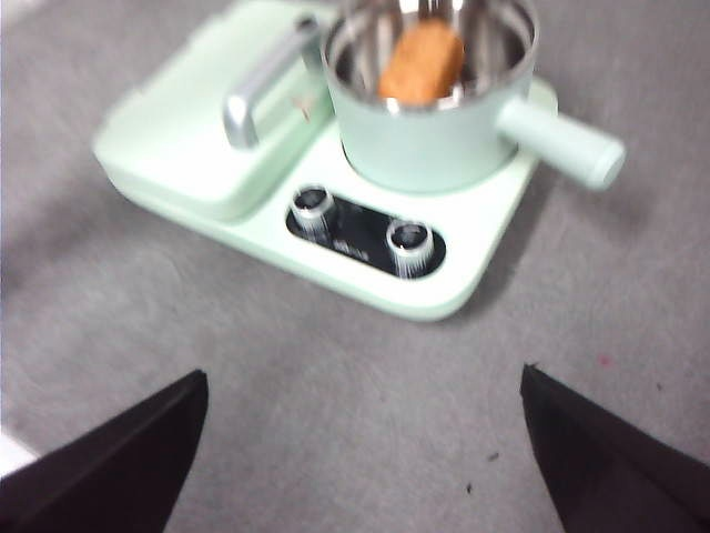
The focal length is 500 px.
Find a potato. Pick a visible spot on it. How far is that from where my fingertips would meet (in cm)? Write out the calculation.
Where the fingertips would meet: pixel (368, 385), depth ≈ 12.3 cm
Potato: pixel (421, 63), depth ≈ 36.1 cm
Ahead = object depth − fingertip depth = 36.1 − 12.3 = 23.8 cm
Right of the fingertips ≈ 4.0 cm
Down from the fingertips ≈ -17.4 cm
Total distance = √(ahead² + right² + down²) = √(23.8² + 4.0² + (-17.4)²) = 29.8 cm
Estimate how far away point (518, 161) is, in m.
0.402
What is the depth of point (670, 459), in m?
0.080
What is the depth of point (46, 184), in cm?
54.7
